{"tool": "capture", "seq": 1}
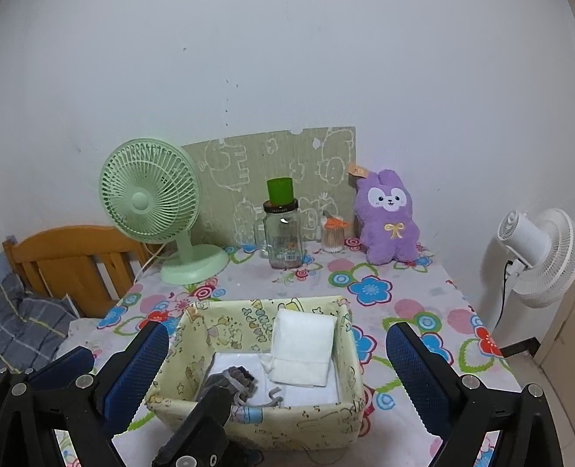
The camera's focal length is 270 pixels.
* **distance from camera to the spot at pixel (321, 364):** 276 millimeters
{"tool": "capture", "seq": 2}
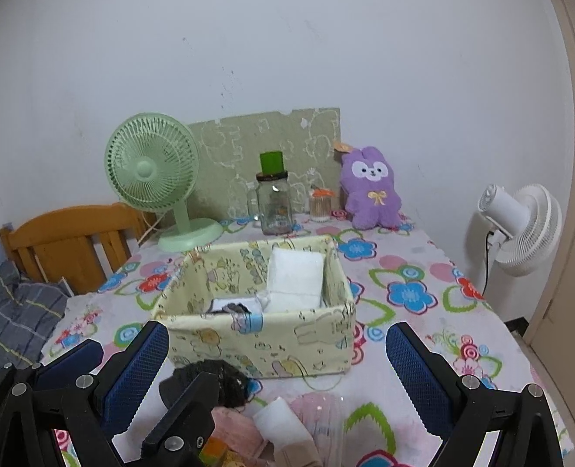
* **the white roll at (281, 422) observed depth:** 188 millimeters
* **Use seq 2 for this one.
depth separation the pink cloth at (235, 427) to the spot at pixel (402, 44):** 350 millimeters
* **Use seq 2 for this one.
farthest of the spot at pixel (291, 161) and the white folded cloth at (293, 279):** The spot at pixel (291, 161)
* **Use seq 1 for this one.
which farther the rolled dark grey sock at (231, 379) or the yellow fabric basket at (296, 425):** The rolled dark grey sock
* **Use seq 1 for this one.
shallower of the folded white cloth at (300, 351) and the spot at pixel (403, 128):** The folded white cloth at (300, 351)
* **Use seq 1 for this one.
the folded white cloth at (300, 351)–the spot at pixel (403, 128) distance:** 561 millimeters
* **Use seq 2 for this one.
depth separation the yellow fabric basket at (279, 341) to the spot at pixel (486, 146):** 421 millimeters
